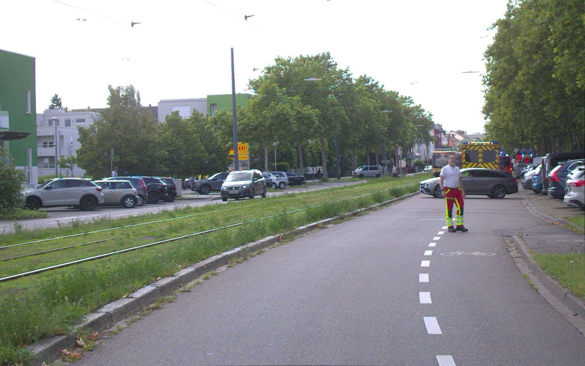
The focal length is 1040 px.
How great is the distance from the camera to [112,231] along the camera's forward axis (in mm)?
26247

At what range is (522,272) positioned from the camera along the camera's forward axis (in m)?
14.3

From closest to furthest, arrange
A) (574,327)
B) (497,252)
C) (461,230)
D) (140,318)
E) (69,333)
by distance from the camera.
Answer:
(69,333), (574,327), (140,318), (497,252), (461,230)

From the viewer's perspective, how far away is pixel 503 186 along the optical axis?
162 feet

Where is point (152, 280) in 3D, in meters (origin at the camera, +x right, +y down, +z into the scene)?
(-1.66, 1.21, 12.52)

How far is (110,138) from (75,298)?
216ft

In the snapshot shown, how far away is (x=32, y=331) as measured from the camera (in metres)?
8.14

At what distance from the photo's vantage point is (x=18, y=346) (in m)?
8.07

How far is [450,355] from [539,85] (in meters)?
41.3

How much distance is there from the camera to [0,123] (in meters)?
63.2

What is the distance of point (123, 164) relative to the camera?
7655cm

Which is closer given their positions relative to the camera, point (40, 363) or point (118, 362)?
point (40, 363)

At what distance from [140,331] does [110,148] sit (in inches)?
2586

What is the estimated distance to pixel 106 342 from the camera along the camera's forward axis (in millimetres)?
9033

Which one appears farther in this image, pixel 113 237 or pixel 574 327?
pixel 113 237

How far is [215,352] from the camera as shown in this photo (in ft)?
28.0

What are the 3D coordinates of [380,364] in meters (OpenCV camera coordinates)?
(0.68, 1.39, 7.89)

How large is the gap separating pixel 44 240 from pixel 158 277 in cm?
1122

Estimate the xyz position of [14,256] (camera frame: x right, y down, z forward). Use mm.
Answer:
(-5047, 1394, 19072)

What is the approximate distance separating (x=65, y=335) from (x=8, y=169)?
110ft

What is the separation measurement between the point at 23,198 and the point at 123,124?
36.5m

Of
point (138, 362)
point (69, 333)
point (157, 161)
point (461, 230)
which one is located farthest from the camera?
point (157, 161)

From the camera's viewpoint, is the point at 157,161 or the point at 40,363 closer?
the point at 40,363
